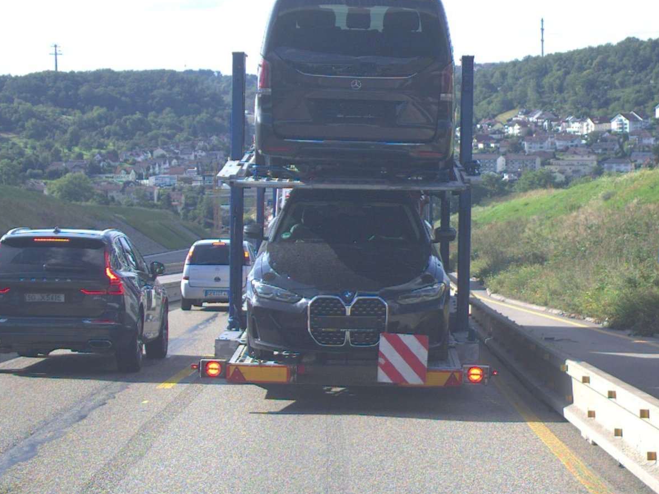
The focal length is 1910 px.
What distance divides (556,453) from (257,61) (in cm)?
754

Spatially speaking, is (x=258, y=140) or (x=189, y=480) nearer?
(x=189, y=480)

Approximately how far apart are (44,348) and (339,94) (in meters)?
5.28

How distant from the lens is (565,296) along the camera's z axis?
44058mm

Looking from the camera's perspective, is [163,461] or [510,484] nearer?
[510,484]

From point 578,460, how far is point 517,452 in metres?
0.60

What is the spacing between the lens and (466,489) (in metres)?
11.5

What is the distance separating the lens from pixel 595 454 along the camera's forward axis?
13.6m

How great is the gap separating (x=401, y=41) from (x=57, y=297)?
214 inches

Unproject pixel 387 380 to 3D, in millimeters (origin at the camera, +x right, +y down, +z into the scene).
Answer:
(493, 1138, 16347)

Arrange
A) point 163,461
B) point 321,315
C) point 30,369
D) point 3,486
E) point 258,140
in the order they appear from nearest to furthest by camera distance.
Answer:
point 3,486 < point 163,461 < point 321,315 < point 258,140 < point 30,369

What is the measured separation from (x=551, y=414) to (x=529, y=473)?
13.9 feet

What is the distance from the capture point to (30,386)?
19.2 m

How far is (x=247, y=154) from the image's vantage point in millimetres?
19826

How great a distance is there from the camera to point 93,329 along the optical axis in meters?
20.3

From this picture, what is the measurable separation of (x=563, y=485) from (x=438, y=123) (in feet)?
18.7

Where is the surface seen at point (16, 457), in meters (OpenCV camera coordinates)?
(-2.15, 1.44, 13.13)

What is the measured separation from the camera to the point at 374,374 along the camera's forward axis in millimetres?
16604

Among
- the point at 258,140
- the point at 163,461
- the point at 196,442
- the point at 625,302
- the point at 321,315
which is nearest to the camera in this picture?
the point at 163,461

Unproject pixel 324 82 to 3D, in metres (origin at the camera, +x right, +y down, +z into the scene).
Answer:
(-0.05, -1.45, 16.91)

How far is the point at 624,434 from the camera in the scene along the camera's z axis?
13.6 metres

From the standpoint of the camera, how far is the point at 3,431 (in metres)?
14.8

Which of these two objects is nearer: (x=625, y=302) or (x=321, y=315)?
(x=321, y=315)
